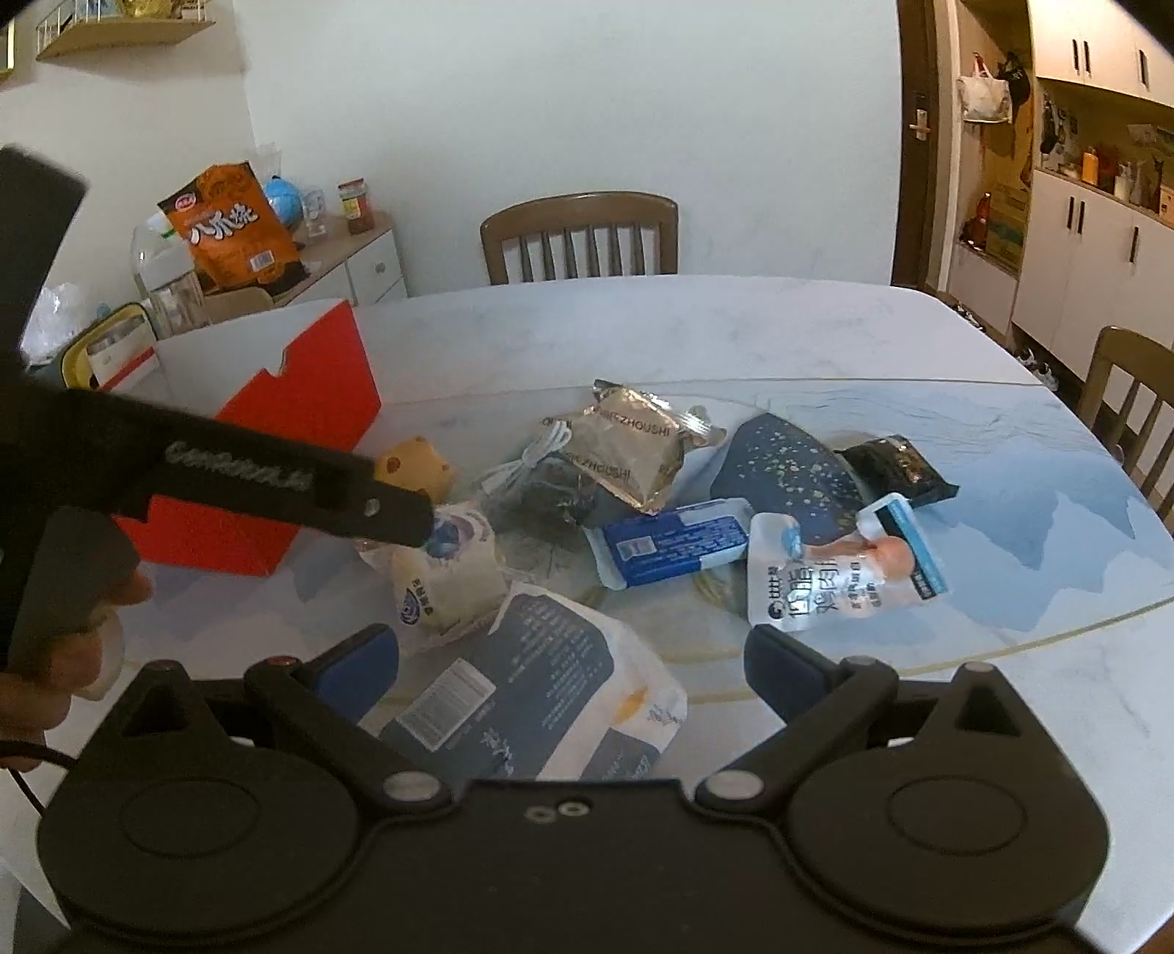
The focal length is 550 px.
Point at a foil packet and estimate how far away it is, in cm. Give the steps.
Location: (629, 442)
Endpoints: (595, 399), (677, 473)
Apparent size = sqrt((677 - 595)^2 + (473 - 399)^2) = 110 px
Real size: about 6.9 cm
Distance = focal length * real size / apparent size = 550 * 6.9 / 110 = 34.5 cm
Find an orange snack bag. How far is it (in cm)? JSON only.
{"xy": [238, 240], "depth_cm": 67.6}
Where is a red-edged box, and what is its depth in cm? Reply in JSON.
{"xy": [287, 372], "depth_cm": 32.9}
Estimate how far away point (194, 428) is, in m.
0.091
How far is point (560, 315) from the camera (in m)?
0.584
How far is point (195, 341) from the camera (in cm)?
43.2
